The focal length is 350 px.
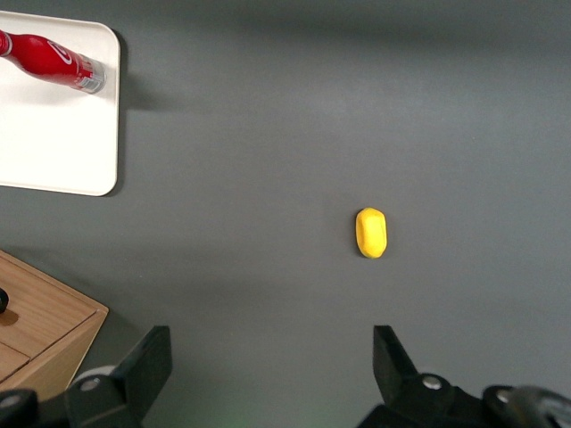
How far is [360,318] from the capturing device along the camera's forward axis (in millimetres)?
607

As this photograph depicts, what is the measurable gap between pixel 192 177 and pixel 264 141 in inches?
5.22

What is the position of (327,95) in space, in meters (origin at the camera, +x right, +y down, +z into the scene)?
(0.060, -0.187, 0.542)

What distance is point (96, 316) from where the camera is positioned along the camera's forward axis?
1.871ft

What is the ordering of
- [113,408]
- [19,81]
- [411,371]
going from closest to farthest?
1. [113,408]
2. [411,371]
3. [19,81]

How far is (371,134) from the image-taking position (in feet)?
1.812

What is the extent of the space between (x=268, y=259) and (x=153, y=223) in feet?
0.665

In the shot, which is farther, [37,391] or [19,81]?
[19,81]

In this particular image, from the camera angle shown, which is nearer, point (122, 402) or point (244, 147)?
point (122, 402)

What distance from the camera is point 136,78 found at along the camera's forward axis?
0.536 m

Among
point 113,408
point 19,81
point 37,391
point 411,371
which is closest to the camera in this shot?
point 113,408

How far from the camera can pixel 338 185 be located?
0.566 meters

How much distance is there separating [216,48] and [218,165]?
180mm

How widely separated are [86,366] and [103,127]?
432 millimetres

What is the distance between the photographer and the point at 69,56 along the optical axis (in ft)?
1.481

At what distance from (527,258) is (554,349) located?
7.33 inches

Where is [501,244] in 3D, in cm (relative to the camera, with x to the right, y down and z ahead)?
(36.4, 5.2, 58.6)

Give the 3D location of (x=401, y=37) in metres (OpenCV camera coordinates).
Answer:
(0.174, -0.275, 0.527)

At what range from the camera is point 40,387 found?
48.1 cm

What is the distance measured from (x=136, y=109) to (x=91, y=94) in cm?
7.4

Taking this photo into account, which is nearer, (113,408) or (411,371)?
(113,408)

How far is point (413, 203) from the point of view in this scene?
0.572 metres

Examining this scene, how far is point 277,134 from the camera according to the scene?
0.551 metres
